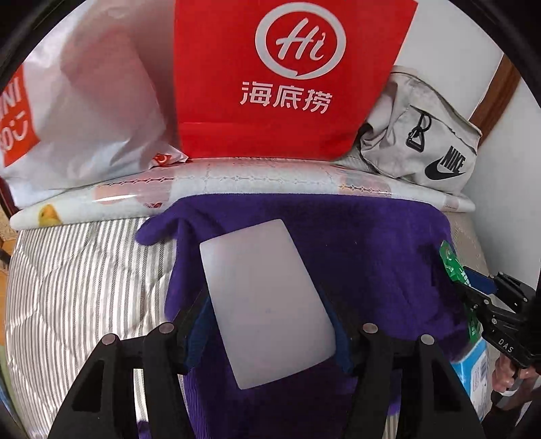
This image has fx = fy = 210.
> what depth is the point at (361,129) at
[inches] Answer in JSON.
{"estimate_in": 10.6}
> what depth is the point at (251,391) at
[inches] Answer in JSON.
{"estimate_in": 4.8}
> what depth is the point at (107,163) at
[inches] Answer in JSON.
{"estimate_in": 5.7}
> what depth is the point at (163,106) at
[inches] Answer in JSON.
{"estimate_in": 7.1}
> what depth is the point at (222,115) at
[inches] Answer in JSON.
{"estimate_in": 7.4}
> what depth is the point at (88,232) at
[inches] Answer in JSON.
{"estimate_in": 6.3}
